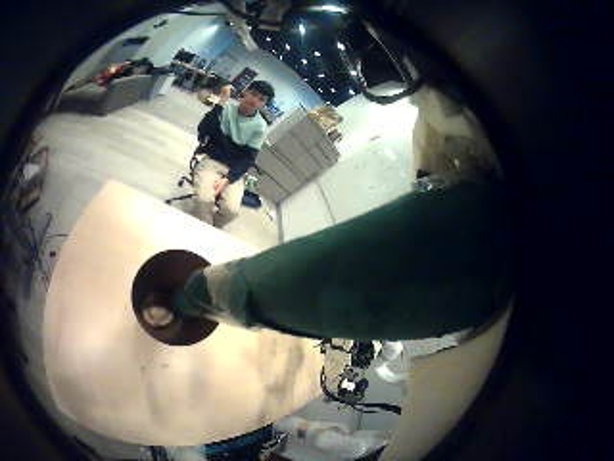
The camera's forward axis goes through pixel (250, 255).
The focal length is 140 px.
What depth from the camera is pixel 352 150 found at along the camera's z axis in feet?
4.811

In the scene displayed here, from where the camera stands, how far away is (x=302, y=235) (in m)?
1.802

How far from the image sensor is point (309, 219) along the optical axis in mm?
1784

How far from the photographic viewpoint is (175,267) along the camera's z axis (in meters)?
0.169

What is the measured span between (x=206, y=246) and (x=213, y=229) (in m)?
0.087

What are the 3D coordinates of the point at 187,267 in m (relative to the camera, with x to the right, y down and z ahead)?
(-0.084, 0.016, 0.173)

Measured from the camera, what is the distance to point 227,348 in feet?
1.295

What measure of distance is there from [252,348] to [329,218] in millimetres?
1626

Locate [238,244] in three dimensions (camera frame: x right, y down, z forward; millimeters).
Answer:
(-60, -45, 594)

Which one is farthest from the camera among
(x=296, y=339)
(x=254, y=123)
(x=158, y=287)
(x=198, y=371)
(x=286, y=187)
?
(x=286, y=187)

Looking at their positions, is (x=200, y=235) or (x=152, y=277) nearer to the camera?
(x=152, y=277)

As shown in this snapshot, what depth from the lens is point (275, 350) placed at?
0.511 metres

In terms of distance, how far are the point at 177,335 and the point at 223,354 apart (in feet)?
1.043

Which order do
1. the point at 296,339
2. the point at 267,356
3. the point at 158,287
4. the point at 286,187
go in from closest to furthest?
the point at 158,287 < the point at 267,356 < the point at 296,339 < the point at 286,187

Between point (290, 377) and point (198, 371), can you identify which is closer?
point (198, 371)

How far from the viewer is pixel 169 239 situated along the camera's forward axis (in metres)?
0.402

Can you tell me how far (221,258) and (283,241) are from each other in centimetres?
165.7

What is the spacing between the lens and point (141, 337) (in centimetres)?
25.8

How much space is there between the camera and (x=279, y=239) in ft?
6.986

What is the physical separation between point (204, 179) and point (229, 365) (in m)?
0.972

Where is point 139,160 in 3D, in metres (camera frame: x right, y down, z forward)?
(-1.227, -1.027, 1.086)

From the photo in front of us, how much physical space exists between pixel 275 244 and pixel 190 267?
1940mm
